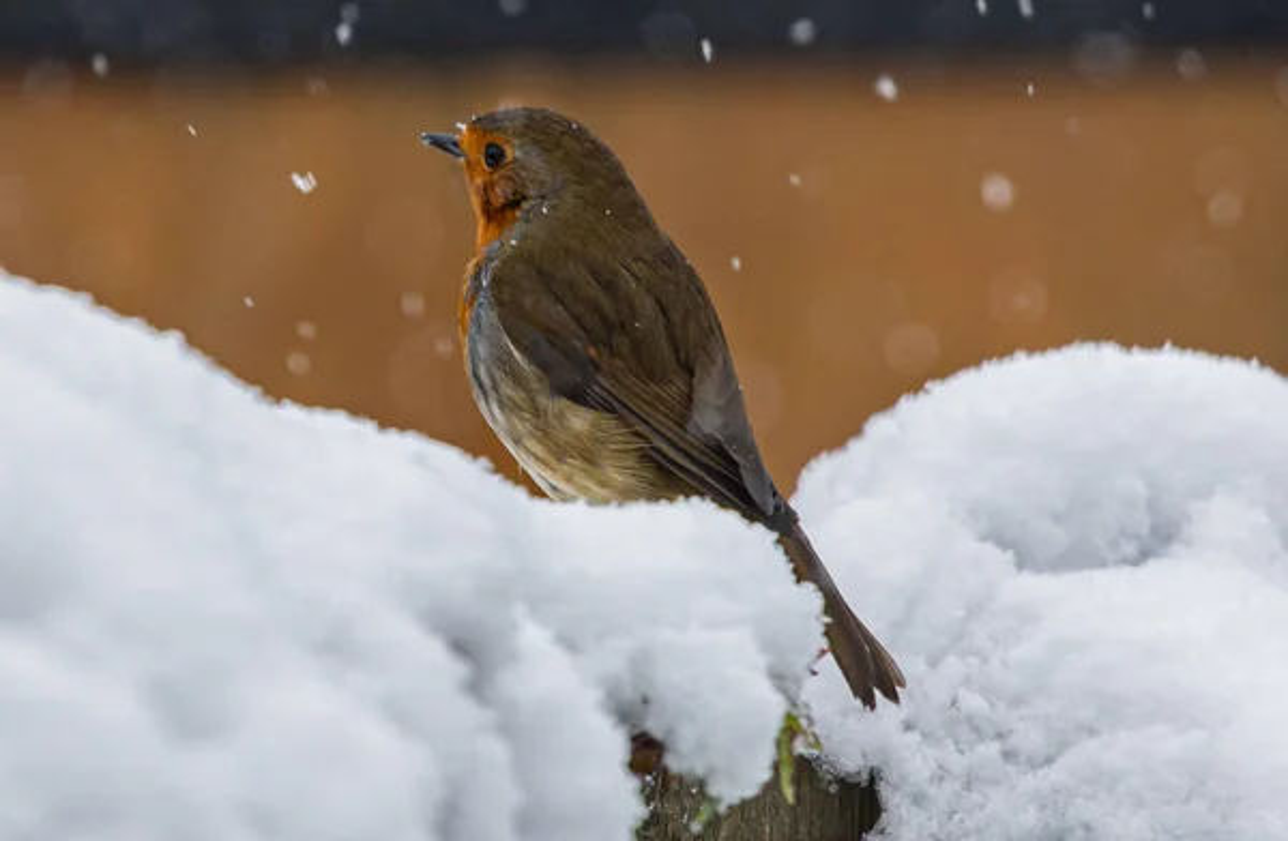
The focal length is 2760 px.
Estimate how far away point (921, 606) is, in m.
0.39
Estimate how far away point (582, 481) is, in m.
0.50
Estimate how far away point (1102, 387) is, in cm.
41.8
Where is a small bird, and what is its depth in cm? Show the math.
Position in the image: (615, 348)
Endpoints: (460, 125), (864, 704)
Size in the image = sqrt((864 - 460)**2 + (704 - 125)**2) = 706 px
Physical size ~ 12.8 cm
Depth = focal length * physical size / size in the image = 2760 * 12.8 / 706 = 50.0 cm
